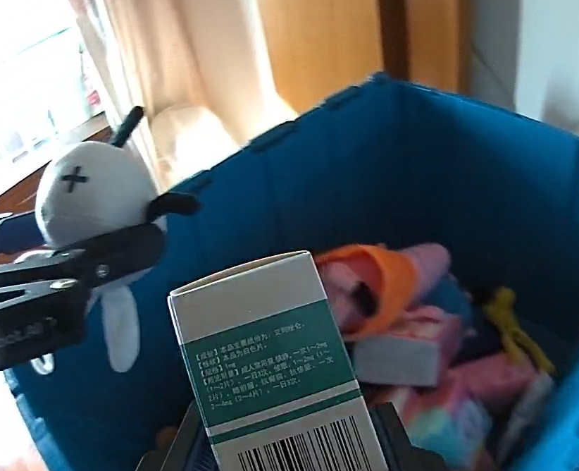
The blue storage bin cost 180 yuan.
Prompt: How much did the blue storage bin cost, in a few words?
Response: 180 yuan

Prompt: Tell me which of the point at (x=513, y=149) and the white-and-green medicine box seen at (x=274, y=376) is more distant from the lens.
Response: The point at (x=513, y=149).

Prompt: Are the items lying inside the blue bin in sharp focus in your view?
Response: No, the items inside the bin look blurry.

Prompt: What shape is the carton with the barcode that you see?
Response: It is a rectangular box with straight edges.

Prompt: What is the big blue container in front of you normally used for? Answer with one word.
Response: Storage

